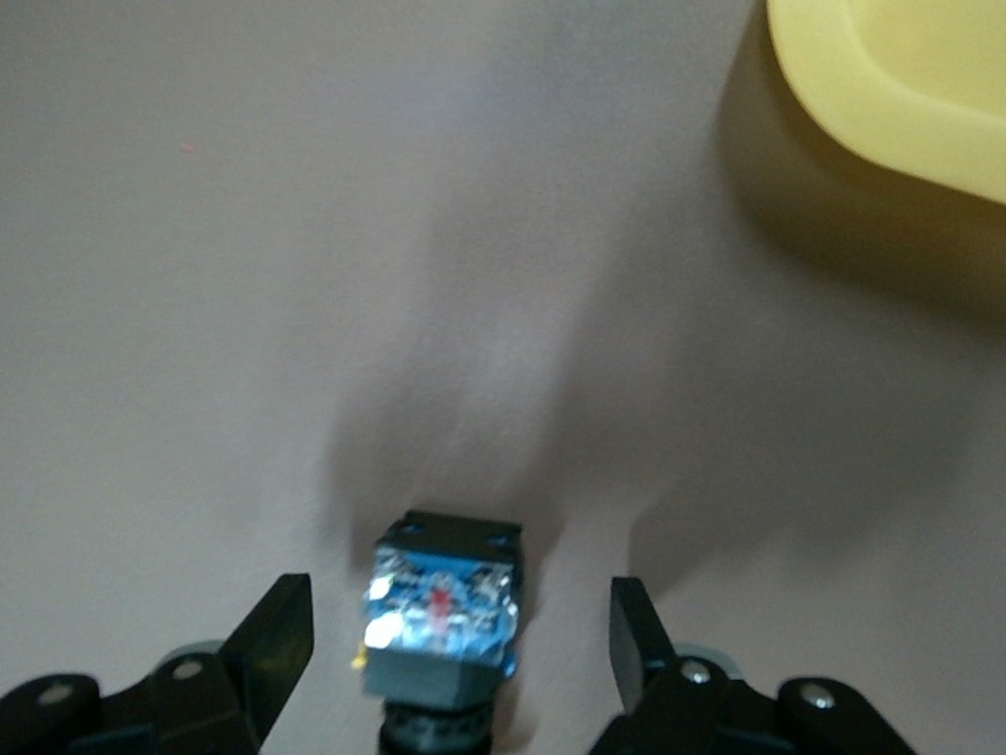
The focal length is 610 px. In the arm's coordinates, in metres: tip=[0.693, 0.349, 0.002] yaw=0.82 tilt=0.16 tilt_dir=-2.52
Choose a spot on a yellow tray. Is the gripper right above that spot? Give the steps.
Yellow tray: pixel (937, 121)
Spot straight below the gripper: (466, 601)
Gap right in the image: about 0.099 m
Gap up in the image: about 0.113 m
Image right, in the arm's axes = (cos(yaw), sin(yaw)) = (cos(0.82), sin(0.82)) = (0.682, 0.731)
Image up, in the arm's axes = (-sin(yaw), cos(yaw)) = (-0.731, 0.682)
Move = gap right * image right + gap up * image up = 0.099 * (0.682, 0.731) + 0.113 * (-0.731, 0.682) = (-0.015, 0.149) m
New position = tip + move = (0.693, 0.349) + (-0.015, 0.149) = (0.678, 0.498) m
Distance to move = sqrt((-0.015)^2 + 0.149^2) = 0.150 m
Lined up (within 0.02 m)? 0.150 >= 0.02, so no
